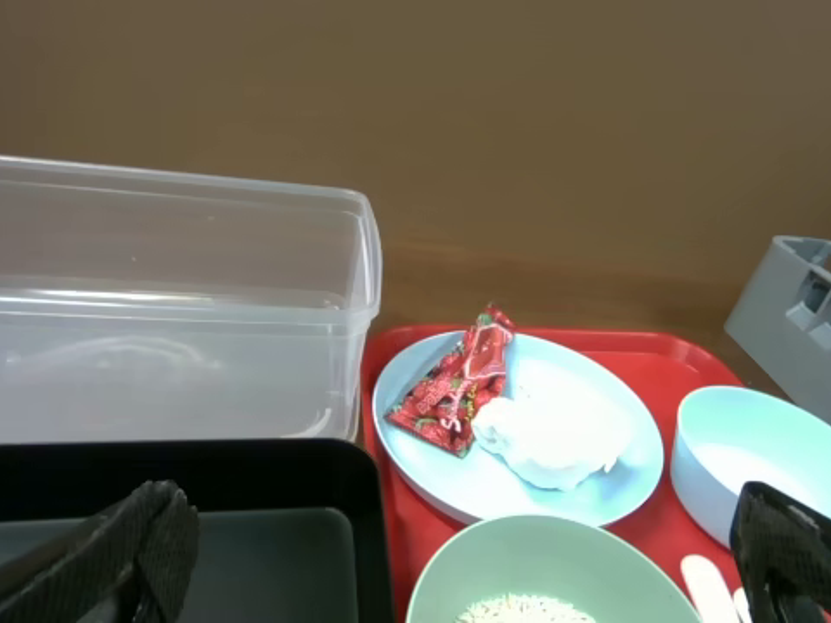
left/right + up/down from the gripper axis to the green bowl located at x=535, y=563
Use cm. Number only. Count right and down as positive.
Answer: (+3.3, +14.3)
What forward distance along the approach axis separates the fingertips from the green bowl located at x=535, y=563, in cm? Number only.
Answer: 10.8
